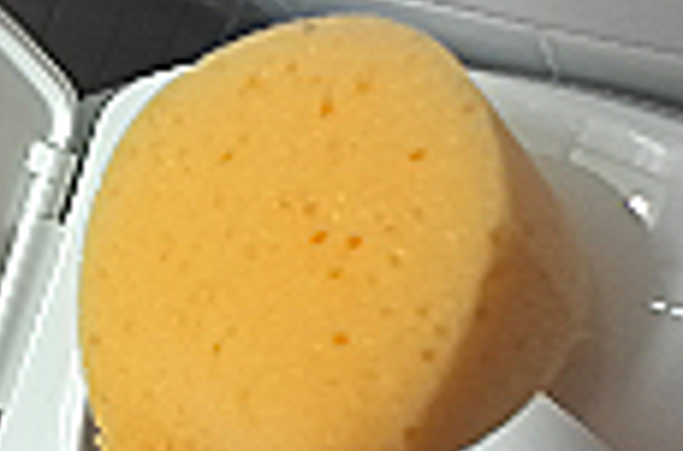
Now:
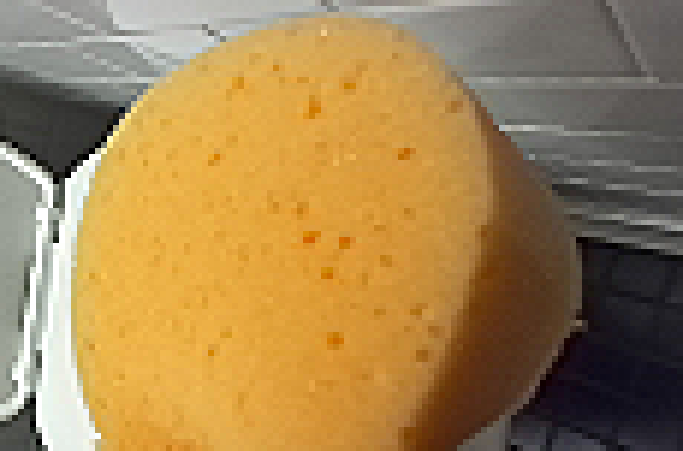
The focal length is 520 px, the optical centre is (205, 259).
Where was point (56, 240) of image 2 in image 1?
[63, 217]
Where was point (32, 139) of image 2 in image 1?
[28, 10]
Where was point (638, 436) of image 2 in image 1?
out of view
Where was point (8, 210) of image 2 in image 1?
out of view
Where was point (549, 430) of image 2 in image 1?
out of view
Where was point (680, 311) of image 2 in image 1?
out of view
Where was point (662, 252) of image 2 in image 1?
out of view
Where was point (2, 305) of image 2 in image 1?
out of view
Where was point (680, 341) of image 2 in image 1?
out of view
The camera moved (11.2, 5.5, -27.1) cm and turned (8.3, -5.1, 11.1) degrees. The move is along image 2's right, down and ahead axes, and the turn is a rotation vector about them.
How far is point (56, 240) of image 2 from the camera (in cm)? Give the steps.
Match in image 1: (63, 217)
Lens distortion: small
With the camera's turn undone = (63, 217) rotated by (-8.3, 5.1, -11.1) degrees = (113, 315)
Shift in y = 315 - 240 = 75 px
Pixels from centre = 315 - 259 = 56 px
Depth = (focal length * move down - pixels from centre * move ahead) / shift = (520 * 5.5 - 56 * (-27.1)) / 75 = (2860 - (-1517.6)) / 75 = 4377.6 / 75 = 58.4 cm
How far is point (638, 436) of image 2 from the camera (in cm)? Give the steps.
Match in image 1: out of view, so can't triangulate
Estimated depth ~ 53.8 cm
